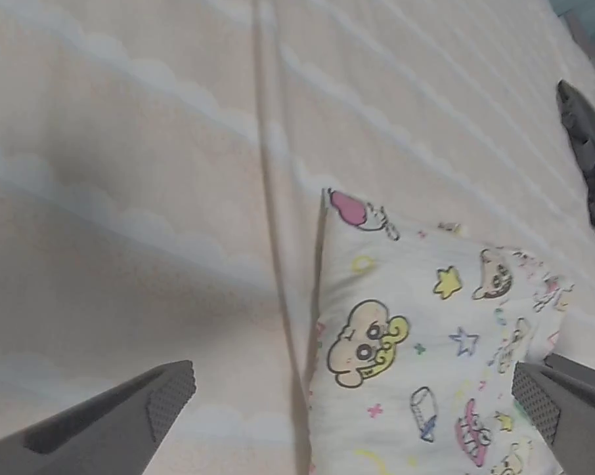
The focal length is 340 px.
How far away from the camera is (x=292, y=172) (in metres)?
0.203

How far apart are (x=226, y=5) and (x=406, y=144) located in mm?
174

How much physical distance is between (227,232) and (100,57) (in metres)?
0.117

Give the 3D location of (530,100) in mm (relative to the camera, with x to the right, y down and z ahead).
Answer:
(404, -237, 478)

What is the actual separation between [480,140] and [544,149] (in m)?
0.246

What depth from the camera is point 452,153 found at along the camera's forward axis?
300 millimetres

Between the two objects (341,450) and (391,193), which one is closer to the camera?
(341,450)

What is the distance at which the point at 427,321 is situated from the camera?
0.184 metres

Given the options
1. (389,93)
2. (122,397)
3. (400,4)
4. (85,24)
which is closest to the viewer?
(122,397)

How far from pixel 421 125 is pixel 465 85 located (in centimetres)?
13.4

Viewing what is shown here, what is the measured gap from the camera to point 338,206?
202 millimetres

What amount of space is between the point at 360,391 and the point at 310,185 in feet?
0.394

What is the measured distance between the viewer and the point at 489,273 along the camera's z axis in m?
0.213

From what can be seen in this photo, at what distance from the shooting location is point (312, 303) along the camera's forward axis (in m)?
0.192

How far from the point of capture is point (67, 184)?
0.466 ft

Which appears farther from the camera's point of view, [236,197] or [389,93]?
[389,93]

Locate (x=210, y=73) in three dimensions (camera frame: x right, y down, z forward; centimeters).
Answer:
(-5.4, -9.5, 18.7)

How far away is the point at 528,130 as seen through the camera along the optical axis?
43.7 cm

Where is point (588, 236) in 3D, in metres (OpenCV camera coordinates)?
(0.578, 0.011, 0.532)

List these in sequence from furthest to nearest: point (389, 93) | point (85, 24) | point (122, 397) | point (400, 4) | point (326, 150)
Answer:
1. point (400, 4)
2. point (389, 93)
3. point (326, 150)
4. point (85, 24)
5. point (122, 397)

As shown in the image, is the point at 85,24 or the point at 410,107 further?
the point at 410,107

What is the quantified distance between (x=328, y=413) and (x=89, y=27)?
236 mm

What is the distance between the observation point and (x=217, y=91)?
187 mm
